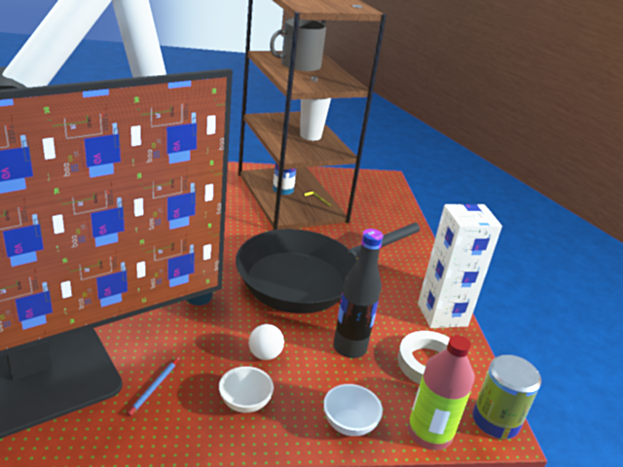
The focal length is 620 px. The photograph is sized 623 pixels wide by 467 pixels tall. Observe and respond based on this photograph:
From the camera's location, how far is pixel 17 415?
85.1 centimetres

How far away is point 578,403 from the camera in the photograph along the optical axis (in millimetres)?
2238

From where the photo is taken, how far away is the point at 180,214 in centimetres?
91.0

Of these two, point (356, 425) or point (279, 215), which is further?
point (279, 215)

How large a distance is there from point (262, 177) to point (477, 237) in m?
0.646

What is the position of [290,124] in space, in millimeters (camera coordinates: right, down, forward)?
(-49, -255, 1434)

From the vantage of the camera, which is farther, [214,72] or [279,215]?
[279,215]

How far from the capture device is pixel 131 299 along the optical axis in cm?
93.9

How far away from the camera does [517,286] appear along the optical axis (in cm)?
281.5

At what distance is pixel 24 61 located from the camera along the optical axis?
35.36 inches

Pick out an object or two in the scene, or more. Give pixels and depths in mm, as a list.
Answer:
- bottle [359,300]: 972 mm
- box [458,265]: 1056 mm
- pan [301,268]: 1232 mm
- bowl [352,410]: 939 mm

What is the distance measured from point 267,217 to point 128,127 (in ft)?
2.010

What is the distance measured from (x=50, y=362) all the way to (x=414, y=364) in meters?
0.568

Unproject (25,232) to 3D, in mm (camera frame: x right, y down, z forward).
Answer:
(-364, -2, 784)

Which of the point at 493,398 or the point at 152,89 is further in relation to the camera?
the point at 493,398

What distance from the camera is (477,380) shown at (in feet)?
3.376

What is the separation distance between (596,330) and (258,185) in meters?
1.828

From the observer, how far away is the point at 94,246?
0.853 meters
